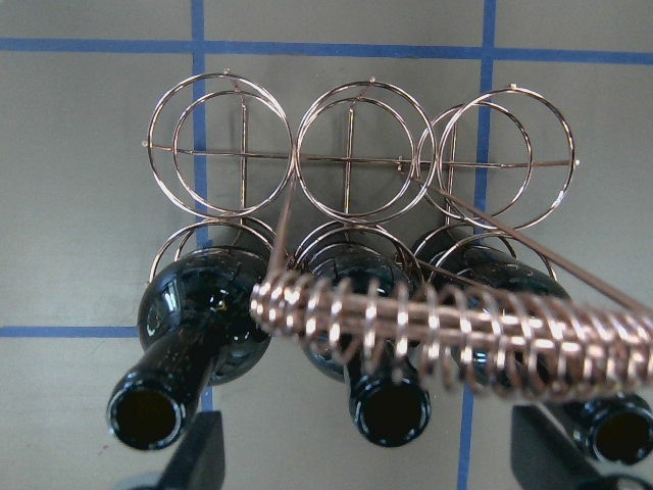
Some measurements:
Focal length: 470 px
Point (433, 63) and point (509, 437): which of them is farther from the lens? point (509, 437)
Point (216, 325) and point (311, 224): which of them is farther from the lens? point (311, 224)
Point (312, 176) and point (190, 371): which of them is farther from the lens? point (312, 176)
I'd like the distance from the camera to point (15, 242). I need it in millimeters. 396
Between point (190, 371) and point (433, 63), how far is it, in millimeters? 321
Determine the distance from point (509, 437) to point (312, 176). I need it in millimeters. 311
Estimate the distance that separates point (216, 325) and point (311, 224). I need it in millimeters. 196
